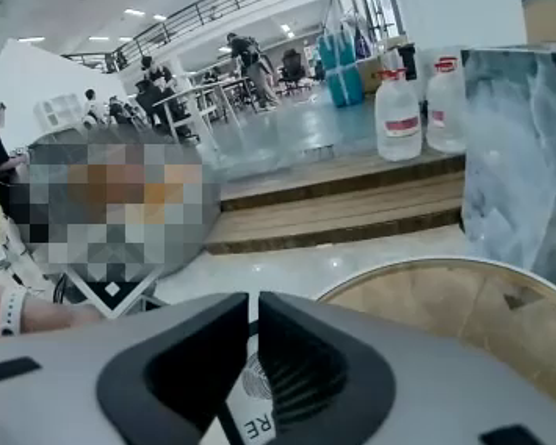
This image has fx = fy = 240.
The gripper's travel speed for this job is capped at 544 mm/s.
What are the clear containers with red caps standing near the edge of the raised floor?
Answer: They are large clear plastic jugs with red-and-white labels.
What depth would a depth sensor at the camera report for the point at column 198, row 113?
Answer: It's about 2.4 metres away.
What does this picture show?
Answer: It shows a gripper's view of a large indoor workspace with wooden steps, plastic jugs, and people and desks in the background.
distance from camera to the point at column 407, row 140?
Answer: Maybe 1.3 metres.
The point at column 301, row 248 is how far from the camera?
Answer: Maybe 1.3 metres.
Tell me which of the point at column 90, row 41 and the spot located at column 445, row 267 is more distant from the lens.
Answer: That's the point at column 90, row 41.
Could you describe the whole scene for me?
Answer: This is a wide, tilted view of a bright indoor workspace, with dark gripper jaws in the foreground and a round wooden-looking surface at the lower right. Wooden steps lead up to a raised floor where clear jugs with red caps stand. Farther back there are people, desks and chairs beneath a railing, and a patch on the left is pixelated.
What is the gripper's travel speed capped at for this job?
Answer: The gripper's travel speed is capped at 544 mm/s.
